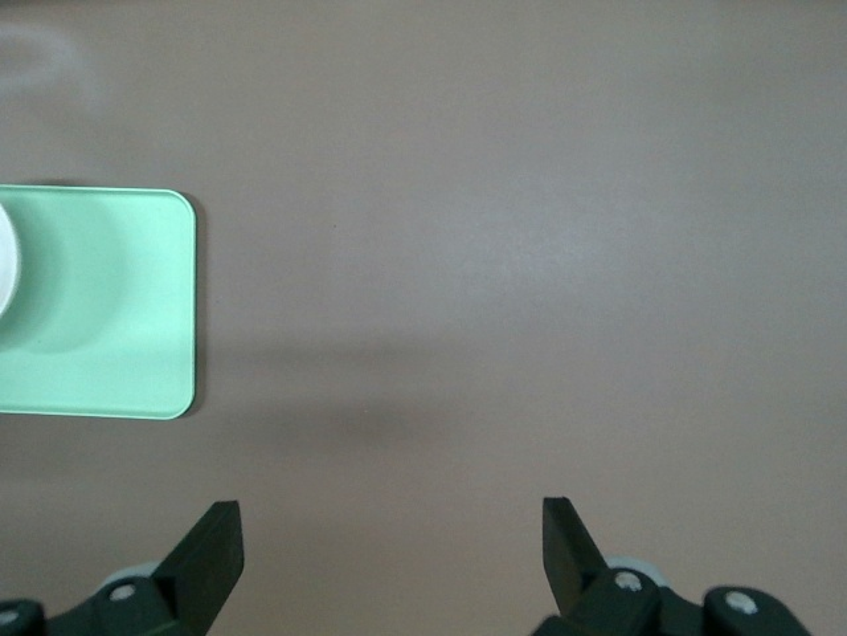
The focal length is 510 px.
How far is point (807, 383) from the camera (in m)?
0.57
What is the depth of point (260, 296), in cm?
59.2
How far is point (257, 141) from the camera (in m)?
0.58
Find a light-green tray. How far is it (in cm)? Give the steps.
Location: (98, 321)
Edge pixels: (97, 188), (97, 415)
Span in the image = 415 − 188 = 227 px
Actual span ≈ 26.6 cm
Depth = focal length × actual span / span in the image = 510 × 26.6 / 227 = 59.8 cm
